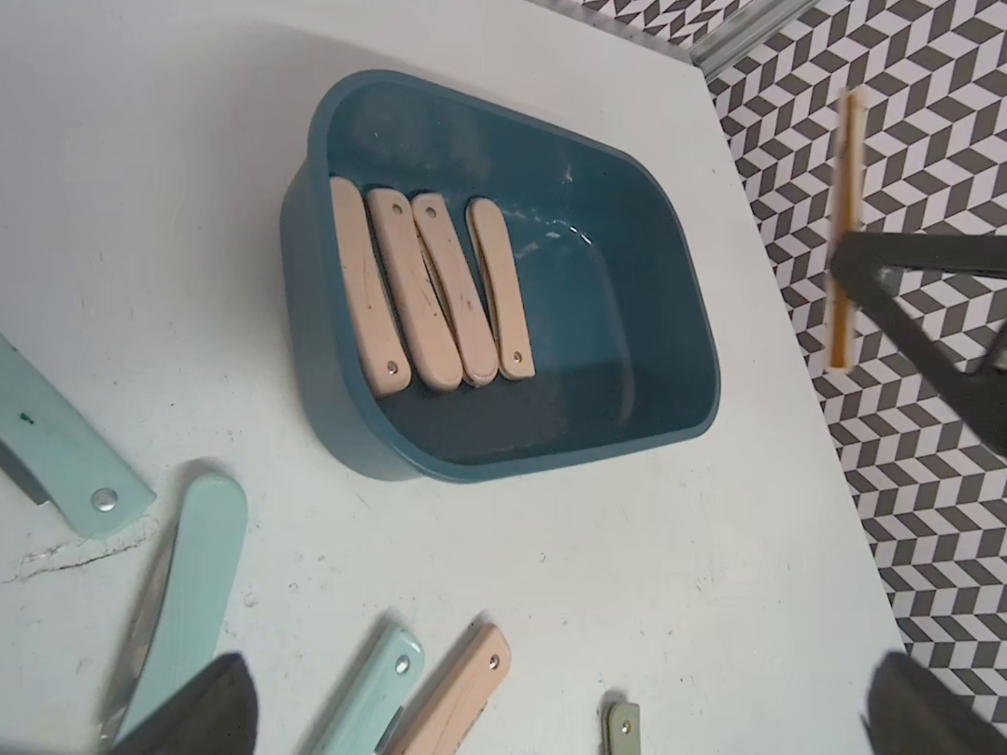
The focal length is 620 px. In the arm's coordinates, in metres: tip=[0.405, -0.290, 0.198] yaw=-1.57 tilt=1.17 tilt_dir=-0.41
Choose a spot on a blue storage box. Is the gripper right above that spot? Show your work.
Blue storage box: at (622, 393)
Going straight down, the gripper lands at: (170, 691)
Offset right in the picture ≈ 0.236 m
Offset up in the picture ≈ 0.167 m
Picture right, in the arm's axes = (cos(yaw), sin(yaw)) = (cos(-1.57), sin(-1.57)) = (0.001, -1.000)
Picture up, in the arm's axes = (-sin(yaw), cos(yaw)) = (1.000, 0.001)
Move = offset right · picture right + offset up · picture up = 0.236 · (0.001, -1.000) + 0.167 · (1.000, 0.001) = (0.167, -0.236) m
Target = tip + move = (0.405, -0.290) + (0.167, -0.236) = (0.572, -0.526) m
Distance to move = √(0.167² + (-0.236)²) = 0.289 m
Lined up (within 0.02 m)? 0.289 ≥ 0.02, so no
